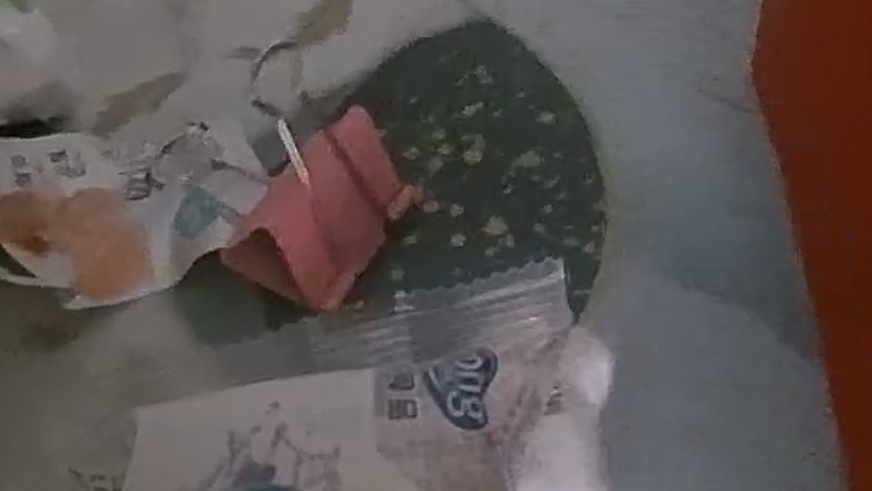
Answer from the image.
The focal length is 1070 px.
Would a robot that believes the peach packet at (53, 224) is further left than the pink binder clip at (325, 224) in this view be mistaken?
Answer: No.
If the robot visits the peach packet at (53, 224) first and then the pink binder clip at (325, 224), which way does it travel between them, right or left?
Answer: Right.
